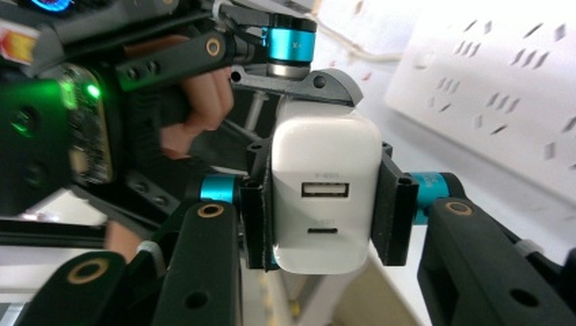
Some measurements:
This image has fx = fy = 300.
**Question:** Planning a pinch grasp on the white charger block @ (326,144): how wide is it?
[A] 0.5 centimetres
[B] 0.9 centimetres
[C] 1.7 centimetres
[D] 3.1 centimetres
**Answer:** D

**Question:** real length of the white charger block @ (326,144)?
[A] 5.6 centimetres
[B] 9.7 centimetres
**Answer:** A

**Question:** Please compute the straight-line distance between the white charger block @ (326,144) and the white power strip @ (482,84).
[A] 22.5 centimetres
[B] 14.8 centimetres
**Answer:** B

